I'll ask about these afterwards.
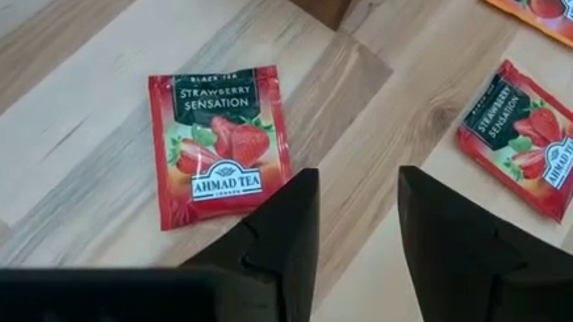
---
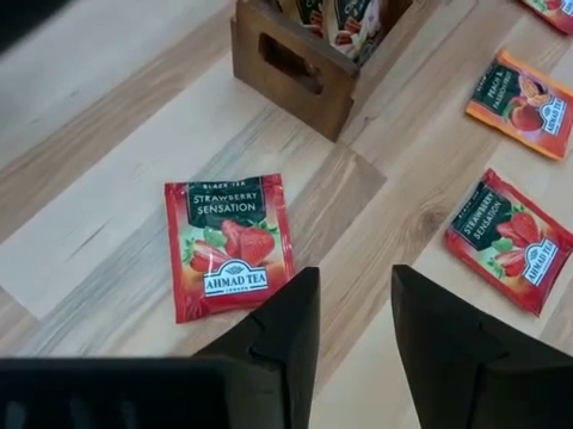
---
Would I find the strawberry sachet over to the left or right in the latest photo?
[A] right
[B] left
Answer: [A] right
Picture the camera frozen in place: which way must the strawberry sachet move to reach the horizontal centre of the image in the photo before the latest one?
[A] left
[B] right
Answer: [A] left
